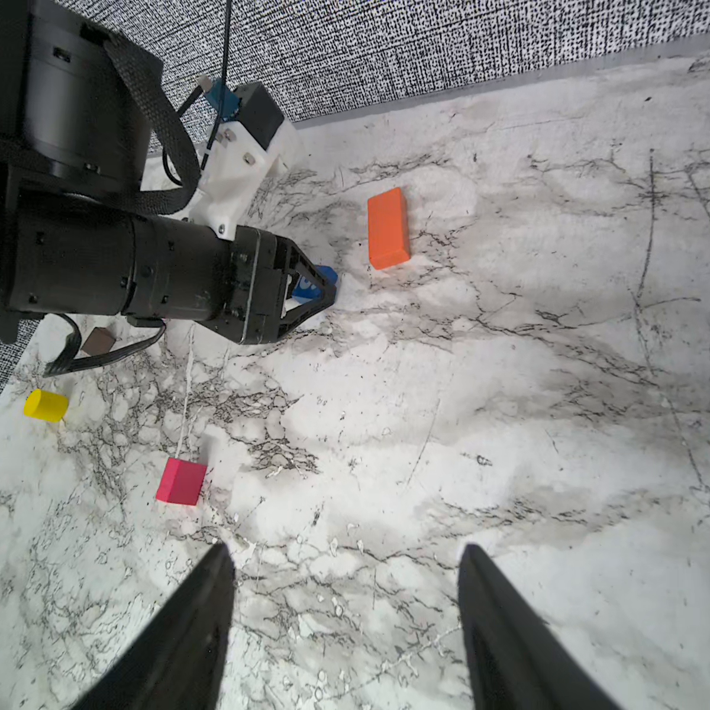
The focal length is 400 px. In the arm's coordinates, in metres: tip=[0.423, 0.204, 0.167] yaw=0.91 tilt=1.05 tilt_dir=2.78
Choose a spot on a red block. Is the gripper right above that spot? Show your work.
Red block: at (183, 479)
Where the gripper would land: (473, 571)
Error right in the picture ~ -0.207 m
Error up in the picture ~ 0.062 m
Picture right, in the arm's axes = (cos(yaw), sin(yaw)) = (cos(0.91), sin(0.91)) = (0.614, 0.790)
Picture up, in the arm's axes = (-sin(yaw), cos(yaw)) = (-0.790, 0.614)
Move = error right * picture right + error up * picture up = -0.207 * (0.614, 0.790) + 0.062 * (-0.790, 0.614) = (-0.176, -0.125) m
New position = tip + move = (0.423, 0.204) + (-0.176, -0.125) = (0.247, 0.079) m
Distance to move = sqrt((-0.176)**2 + (-0.125)**2) = 0.216 m
Lined up (within 0.02 m)? 0.216 >= 0.02, so no
